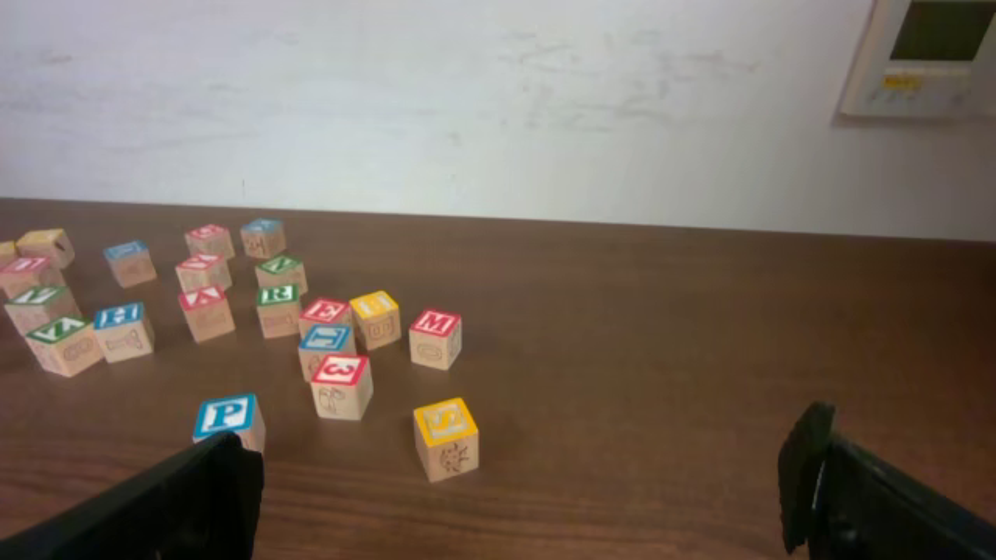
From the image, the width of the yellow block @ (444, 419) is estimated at three centimetres.
